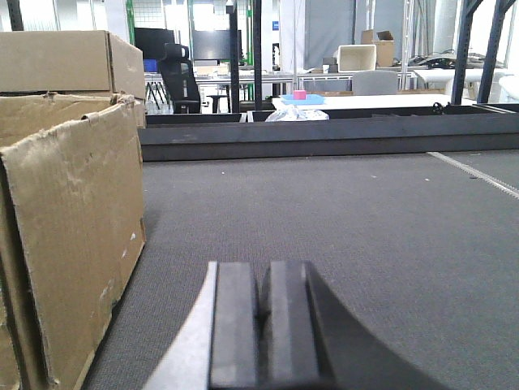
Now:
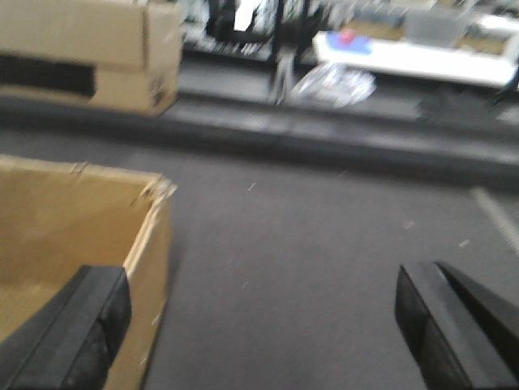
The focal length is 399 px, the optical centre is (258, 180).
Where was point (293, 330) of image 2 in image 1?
[274, 242]
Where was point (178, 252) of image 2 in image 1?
[156, 214]
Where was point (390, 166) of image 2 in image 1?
[351, 146]
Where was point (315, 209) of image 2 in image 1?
[286, 177]
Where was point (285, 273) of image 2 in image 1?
[261, 213]
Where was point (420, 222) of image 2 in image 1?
[385, 173]
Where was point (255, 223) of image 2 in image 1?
[229, 191]
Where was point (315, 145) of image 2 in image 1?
[277, 137]
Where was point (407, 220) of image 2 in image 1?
[373, 174]
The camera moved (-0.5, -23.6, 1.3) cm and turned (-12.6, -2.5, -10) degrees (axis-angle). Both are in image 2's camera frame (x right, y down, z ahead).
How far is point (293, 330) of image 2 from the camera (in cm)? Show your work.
Match in image 1: (274, 242)
Lens distortion: small
With the camera's turn undone = (274, 242) rotated by (12.6, 2.5, 10) degrees = (288, 158)
Disparity in y = 158 - 330 = -172 px
Pixels from centre = 158 - 180 = -22 px
Depth = (focal length * move down - pixels from centre * move ahead) / disparity = (399 * (-23.6) - (-22) * 1.3) / (-172) = (-9416.4 - (-28.6)) / (-172) = -9387.8 / (-172) = 54.6 cm
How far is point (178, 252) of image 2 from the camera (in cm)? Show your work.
Match in image 1: (156, 214)
Lens distortion: small
With the camera's turn undone = (156, 214) rotated by (12.6, 2.5, 10) degrees = (177, 110)
Disparity in y = 110 - 252 = -142 px
Pixels from centre = 110 - 180 = -70 px
Depth = (focal length * move down - pixels from centre * move ahead) / disparity = (399 * (-23.6) - (-70) * 1.3) / (-142) = (-9416.4 - (-91)) / (-142) = -9325.4 / (-142) = 65.7 cm
